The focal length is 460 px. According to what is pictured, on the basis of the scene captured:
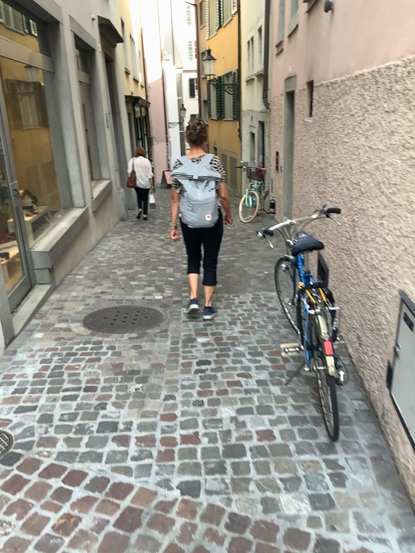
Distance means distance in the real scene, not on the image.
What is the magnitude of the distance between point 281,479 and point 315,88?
3.41m

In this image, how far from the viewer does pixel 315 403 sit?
8.27 feet

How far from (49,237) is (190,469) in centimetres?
358

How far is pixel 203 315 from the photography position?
12.7ft

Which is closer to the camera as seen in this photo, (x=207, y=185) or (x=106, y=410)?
(x=106, y=410)

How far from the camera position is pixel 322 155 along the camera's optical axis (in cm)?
402

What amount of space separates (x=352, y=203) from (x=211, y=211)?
3.61 ft

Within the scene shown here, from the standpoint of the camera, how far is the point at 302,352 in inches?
94.6

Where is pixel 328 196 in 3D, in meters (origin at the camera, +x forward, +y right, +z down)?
(3.81, 1.00, -0.61)

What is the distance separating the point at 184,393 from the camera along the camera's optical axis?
8.73 ft

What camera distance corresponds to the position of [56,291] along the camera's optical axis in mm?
4543

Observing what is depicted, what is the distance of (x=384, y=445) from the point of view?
2184 millimetres

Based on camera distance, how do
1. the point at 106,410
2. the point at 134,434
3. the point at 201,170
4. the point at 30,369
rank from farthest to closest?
1. the point at 201,170
2. the point at 30,369
3. the point at 106,410
4. the point at 134,434

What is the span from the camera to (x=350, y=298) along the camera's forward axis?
9.59ft

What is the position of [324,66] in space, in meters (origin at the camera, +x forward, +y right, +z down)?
(3.81, 0.97, -1.68)

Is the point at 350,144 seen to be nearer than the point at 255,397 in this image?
No

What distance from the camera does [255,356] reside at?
10.3ft

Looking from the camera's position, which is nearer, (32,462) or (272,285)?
(32,462)

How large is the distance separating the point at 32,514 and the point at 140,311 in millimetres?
2294

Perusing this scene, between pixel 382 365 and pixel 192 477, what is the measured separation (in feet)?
3.37

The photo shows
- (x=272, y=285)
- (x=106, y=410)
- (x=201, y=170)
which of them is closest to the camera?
(x=106, y=410)

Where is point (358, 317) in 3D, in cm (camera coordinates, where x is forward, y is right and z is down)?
(268, 88, 27)

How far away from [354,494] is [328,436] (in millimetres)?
382
